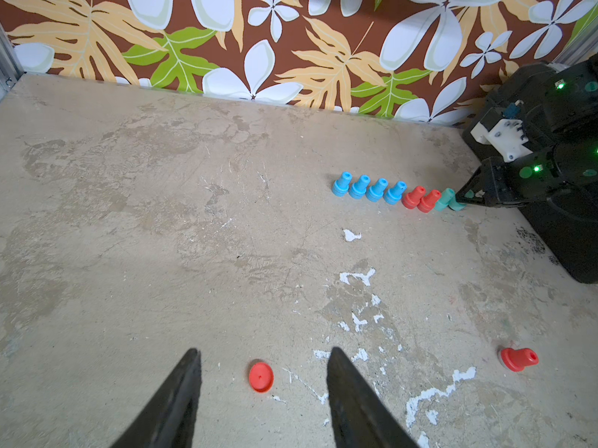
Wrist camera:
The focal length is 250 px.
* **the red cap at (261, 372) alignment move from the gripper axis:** 0.6 cm to the left, 17.1 cm down
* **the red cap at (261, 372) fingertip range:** 20.4 cm
